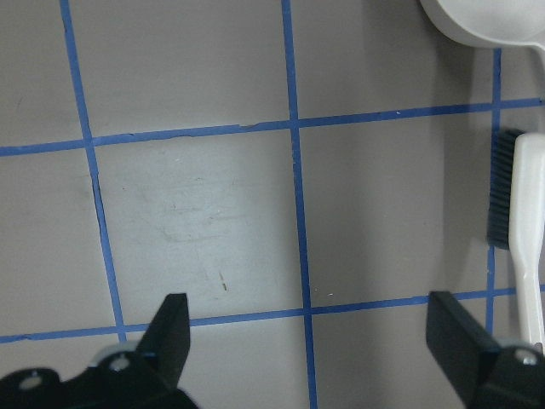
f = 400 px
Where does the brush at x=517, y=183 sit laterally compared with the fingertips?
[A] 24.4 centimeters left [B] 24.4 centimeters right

[B] 24.4 centimeters right

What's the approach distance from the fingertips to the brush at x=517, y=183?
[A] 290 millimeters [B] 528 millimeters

[A] 290 millimeters

